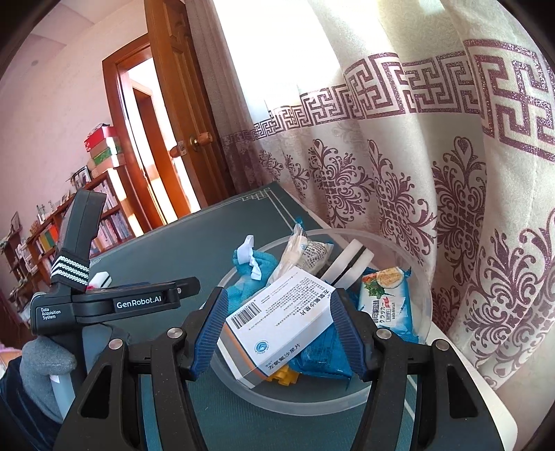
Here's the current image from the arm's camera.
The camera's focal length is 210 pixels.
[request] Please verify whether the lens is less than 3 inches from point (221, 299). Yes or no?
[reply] no
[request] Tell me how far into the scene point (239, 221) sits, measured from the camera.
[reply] approximately 18.6 inches
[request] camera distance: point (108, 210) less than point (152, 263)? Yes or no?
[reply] no
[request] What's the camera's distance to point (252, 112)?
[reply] approximately 22.0 inches
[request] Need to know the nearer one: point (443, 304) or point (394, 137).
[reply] point (394, 137)
